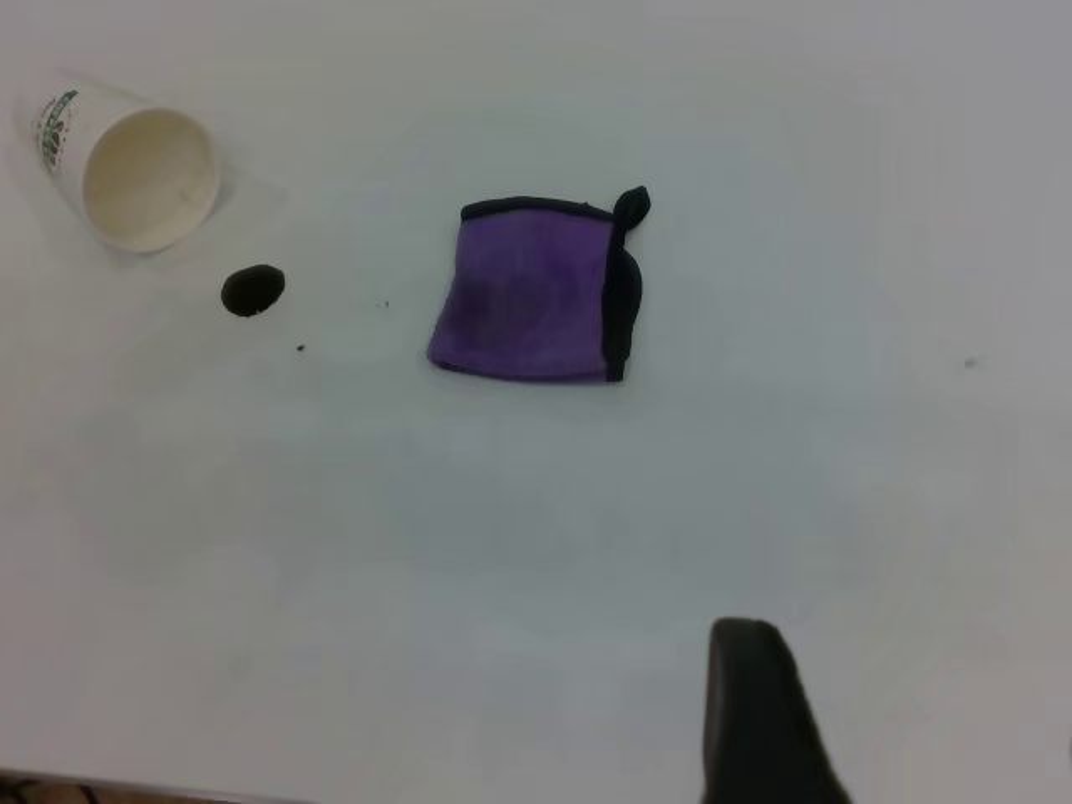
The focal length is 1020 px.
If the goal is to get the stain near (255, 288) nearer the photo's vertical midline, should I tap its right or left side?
left

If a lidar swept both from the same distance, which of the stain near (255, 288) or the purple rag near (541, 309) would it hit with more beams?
the purple rag

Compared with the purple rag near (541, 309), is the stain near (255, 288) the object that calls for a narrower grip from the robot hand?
yes

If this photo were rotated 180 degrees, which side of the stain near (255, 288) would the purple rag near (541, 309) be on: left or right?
left

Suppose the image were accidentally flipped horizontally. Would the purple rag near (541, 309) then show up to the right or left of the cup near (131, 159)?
left

